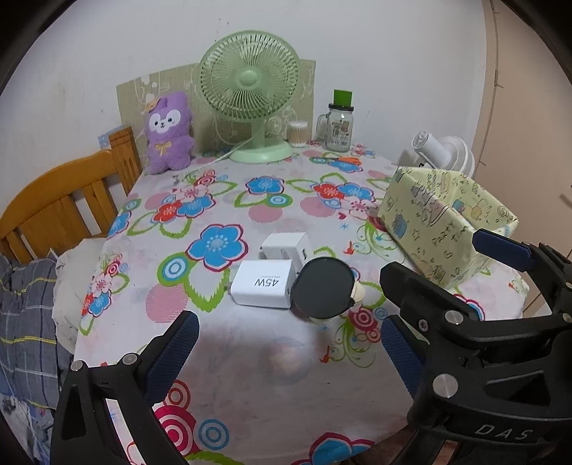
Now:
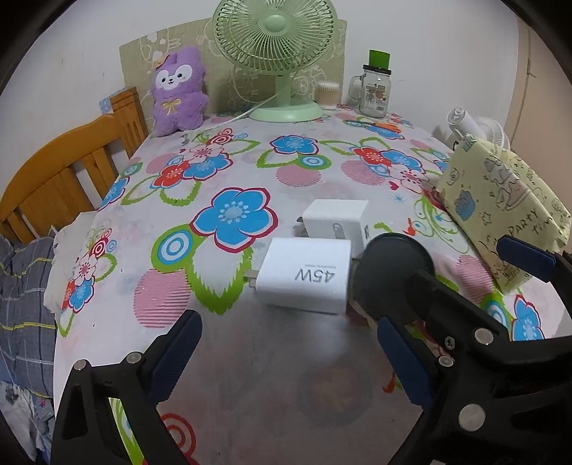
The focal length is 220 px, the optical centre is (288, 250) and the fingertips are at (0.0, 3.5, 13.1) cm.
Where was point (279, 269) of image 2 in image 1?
[244, 280]
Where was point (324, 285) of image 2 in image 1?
[272, 288]
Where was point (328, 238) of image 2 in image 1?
[278, 259]
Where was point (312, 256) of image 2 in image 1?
[265, 270]
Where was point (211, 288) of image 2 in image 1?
[202, 295]
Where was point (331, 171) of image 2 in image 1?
[292, 208]
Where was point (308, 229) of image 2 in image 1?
[266, 254]
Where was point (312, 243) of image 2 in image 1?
[266, 262]
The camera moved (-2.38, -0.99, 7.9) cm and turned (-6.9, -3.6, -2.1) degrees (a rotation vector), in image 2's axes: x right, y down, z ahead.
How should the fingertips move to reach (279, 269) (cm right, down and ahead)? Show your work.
Match in image 1: (244, 280)
Lens distortion: too large to triangulate
Estimated depth ≈ 13.7 cm
Right of the camera = (x - centre x) * depth / focal length = (279 - 288) * 13.7 / 220 = -0.6 cm
Down from the camera = (y - centre y) * depth / focal length = (269 - 250) * 13.7 / 220 = 1.2 cm
Offset = (right, down, depth) - fingertips = (-0.6, 1.2, 13.7) - (0.0, 3.5, 13.1) = (-0.6, -2.3, 0.6) cm
Between the fingers? no
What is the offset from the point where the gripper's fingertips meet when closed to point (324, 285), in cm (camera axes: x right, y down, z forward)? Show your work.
Match in image 1: (272, 288)
Lens distortion: small
Corrected for the turn = (272, 288) rotated by (6.9, 3.6, 2.1) degrees = (285, 261)
Shift in x = 285 - 324 = -39 px
Pixels from centre = 285 - 288 = -3 px
Depth = (focal length * move right - pixels from centre * move ahead) / shift = (220 * (-2.38) - (-3) * 7.9) / (-39) = (-523.6 - (-23.7)) / (-39) = -499.9 / (-39) = 12.8 cm
Right of the camera = (x - centre x) * depth / focal length = (324 - 288) * 12.8 / 220 = 2.1 cm
Down from the camera = (y - centre y) * depth / focal length = (285 - 250) * 12.8 / 220 = 2.0 cm
Offset = (right, down, depth) - fingertips = (2.1, 2.0, 12.8) - (0.0, 3.5, 13.1) = (2.1, -1.5, -0.3) cm
Between the fingers? maybe
